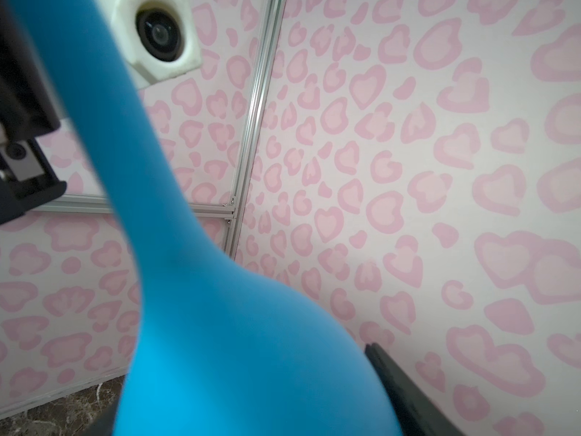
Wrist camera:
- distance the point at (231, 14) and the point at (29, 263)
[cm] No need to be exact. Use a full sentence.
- In the real scene, the point at (231, 14) and the point at (29, 263) are separated by 67 cm, point to point.
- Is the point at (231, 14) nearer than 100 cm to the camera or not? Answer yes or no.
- Yes.
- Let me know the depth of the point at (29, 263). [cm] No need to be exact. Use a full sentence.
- The range from the camera to the point at (29, 263) is 43 cm.
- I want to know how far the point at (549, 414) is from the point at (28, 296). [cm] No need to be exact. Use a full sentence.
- The direct distance between the point at (549, 414) and the point at (28, 296) works out to 85 cm.
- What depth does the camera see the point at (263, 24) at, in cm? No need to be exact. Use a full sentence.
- In this image, the depth of the point at (263, 24) is roughly 63 cm.
